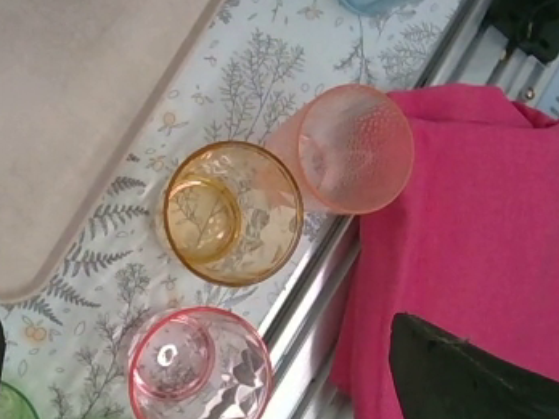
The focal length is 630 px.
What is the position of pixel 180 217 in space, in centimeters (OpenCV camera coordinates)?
(-6.9, 0.6, 43.6)

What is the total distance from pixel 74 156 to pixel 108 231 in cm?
5.6

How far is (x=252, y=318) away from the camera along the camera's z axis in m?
0.455

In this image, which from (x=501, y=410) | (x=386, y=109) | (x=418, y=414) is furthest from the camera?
(x=386, y=109)

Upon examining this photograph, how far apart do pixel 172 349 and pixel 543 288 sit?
0.276m

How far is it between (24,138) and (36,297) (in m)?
0.106

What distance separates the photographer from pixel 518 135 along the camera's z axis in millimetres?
479

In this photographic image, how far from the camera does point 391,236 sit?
1.465ft

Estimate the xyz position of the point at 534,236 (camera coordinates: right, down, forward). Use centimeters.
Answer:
(18.2, 2.1, 48.5)

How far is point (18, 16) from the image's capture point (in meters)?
0.402

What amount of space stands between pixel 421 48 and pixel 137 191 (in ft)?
0.831

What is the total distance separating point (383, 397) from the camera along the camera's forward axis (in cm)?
42.6

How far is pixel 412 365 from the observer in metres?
0.136

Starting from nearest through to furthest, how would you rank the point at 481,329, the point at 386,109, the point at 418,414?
the point at 418,414, the point at 386,109, the point at 481,329

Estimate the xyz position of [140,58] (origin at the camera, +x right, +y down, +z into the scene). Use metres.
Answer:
(-0.096, -0.104, 0.431)

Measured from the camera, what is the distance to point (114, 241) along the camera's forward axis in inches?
16.56

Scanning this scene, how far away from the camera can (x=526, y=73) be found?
55.6 centimetres

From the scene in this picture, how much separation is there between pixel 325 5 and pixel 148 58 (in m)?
0.145

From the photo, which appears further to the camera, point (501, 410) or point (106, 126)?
point (106, 126)

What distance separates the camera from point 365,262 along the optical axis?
0.455 meters

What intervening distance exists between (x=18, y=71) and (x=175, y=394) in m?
0.243

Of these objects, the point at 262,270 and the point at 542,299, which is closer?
the point at 262,270
